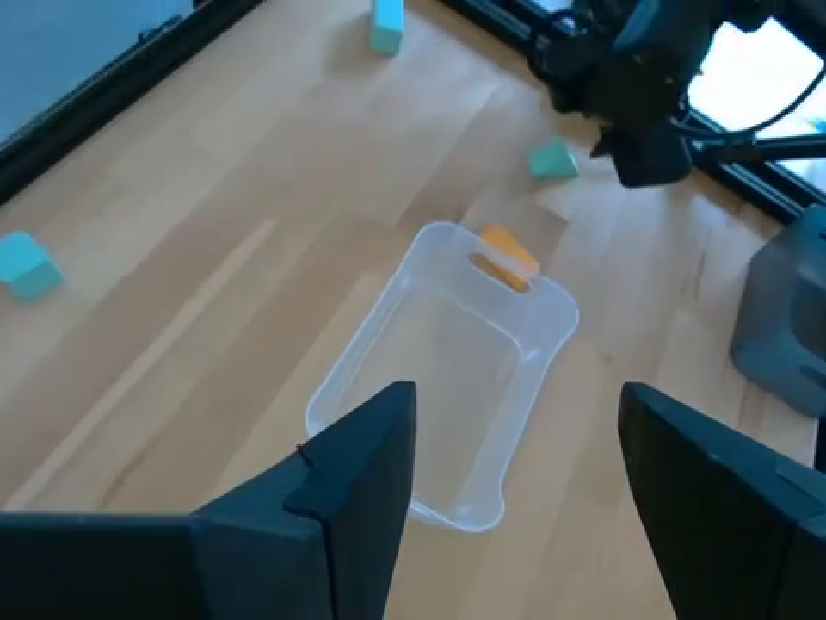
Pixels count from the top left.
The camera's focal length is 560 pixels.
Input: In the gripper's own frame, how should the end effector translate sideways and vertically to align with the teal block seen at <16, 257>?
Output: 12.1 in to the left, then 1.2 in down
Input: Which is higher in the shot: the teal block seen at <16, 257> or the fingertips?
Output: the teal block seen at <16, 257>
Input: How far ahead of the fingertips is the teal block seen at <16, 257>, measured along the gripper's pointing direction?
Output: approx. 10.1 in
